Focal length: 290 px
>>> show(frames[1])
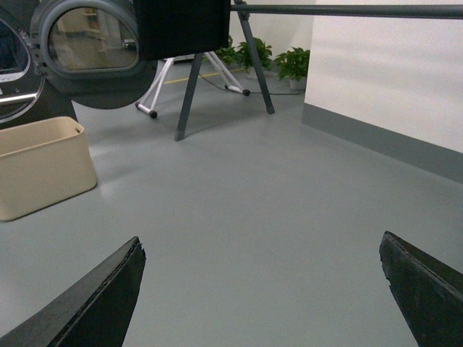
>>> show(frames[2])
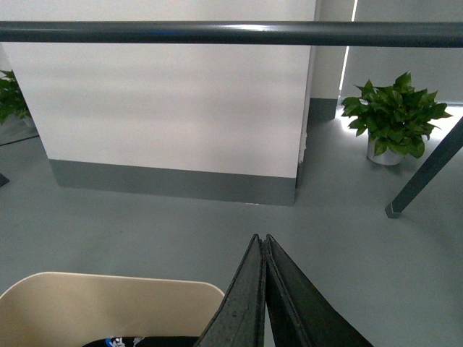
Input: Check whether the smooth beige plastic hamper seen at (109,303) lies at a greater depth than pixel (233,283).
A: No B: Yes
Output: B
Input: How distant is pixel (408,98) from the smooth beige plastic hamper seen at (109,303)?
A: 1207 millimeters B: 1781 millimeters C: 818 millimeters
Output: A
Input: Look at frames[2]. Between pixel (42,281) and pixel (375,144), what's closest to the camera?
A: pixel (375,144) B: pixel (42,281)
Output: B
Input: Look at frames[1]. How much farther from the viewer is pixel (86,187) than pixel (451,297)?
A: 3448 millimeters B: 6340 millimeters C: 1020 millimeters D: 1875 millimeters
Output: C
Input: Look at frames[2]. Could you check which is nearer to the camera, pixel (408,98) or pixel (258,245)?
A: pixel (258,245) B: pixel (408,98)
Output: A
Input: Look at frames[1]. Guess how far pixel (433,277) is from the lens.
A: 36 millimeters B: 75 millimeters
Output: B
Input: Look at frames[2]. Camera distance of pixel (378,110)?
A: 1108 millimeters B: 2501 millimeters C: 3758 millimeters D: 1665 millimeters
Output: A
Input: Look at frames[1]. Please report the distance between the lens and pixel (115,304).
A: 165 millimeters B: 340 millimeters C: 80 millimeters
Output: C
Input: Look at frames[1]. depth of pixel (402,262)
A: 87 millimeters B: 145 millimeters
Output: A
